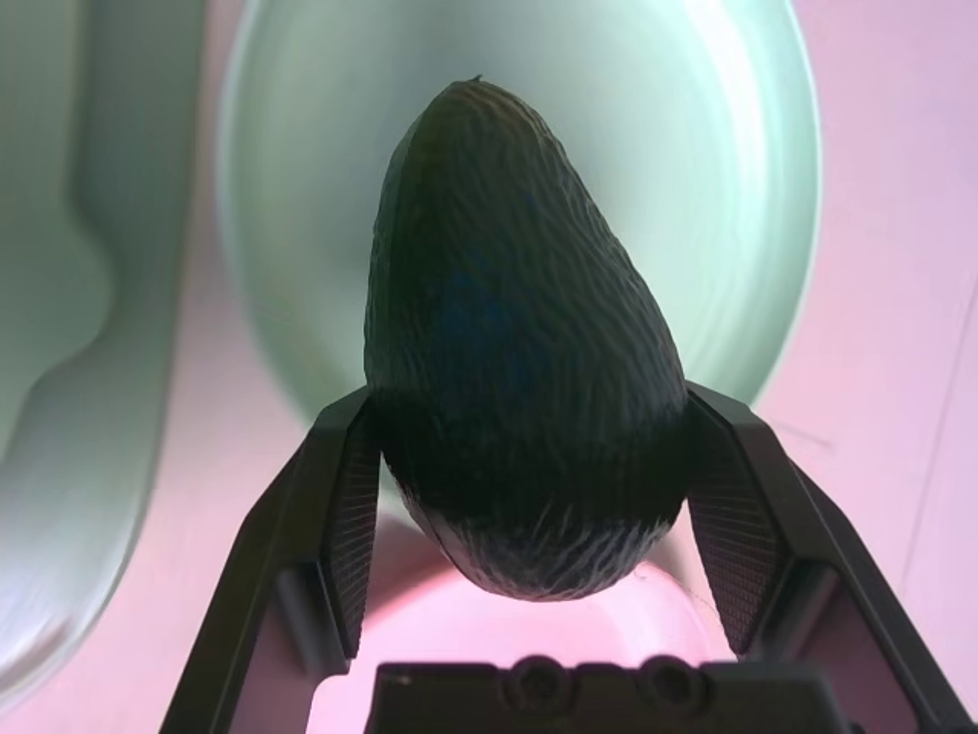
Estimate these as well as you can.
Work out how long the dark green avocado is.
1. 15.7 cm
2. 7.7 cm
3. 3.8 cm
Answer: 2.
How wide is the dark green avocado where the fingers would close on it?
1. 3.1 cm
2. 5.0 cm
Answer: 2.
What distance is the dark green avocado from the camera at?
1. 17.7 cm
2. 4.1 cm
3. 8.5 cm
4. 36.9 cm
Answer: 3.
